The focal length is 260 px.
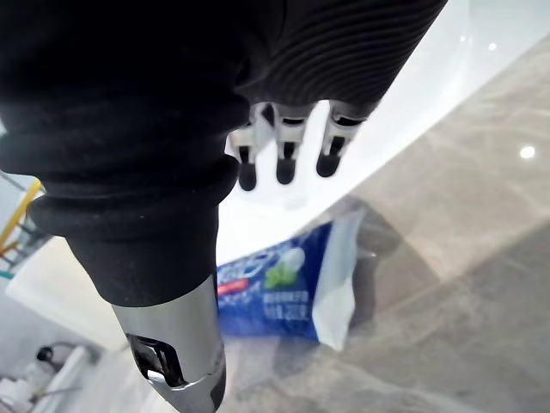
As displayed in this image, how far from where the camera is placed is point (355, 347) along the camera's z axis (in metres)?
0.125

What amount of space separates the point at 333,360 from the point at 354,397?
1.7 centimetres

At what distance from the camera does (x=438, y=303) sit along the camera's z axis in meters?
0.115

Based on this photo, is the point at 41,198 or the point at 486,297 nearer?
the point at 41,198

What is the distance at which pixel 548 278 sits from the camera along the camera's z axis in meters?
0.098

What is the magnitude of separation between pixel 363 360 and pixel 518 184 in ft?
0.402

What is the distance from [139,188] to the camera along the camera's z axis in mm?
50

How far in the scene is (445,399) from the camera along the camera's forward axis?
0.101 m

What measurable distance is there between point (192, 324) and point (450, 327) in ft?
0.347

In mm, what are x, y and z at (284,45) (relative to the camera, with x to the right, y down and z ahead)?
(4, -44, 67)

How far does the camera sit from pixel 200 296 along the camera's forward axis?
0.071 metres

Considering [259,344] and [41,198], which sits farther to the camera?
[259,344]

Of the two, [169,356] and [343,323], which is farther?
[343,323]

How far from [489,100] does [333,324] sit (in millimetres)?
284

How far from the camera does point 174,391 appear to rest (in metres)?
0.076

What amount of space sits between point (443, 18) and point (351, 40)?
1.286 ft

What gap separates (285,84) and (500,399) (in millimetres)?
138

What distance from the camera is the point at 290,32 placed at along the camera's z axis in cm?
6.3

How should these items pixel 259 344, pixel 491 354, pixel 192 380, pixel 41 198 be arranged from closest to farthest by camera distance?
pixel 41 198 → pixel 192 380 → pixel 491 354 → pixel 259 344

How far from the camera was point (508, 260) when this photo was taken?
0.353 ft

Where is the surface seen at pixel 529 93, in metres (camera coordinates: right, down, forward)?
(0.212, -0.100, 0.205)

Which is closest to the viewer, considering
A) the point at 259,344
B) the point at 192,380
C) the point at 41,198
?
the point at 41,198

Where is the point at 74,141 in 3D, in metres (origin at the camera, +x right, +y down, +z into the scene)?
(-0.033, -0.013, 0.044)
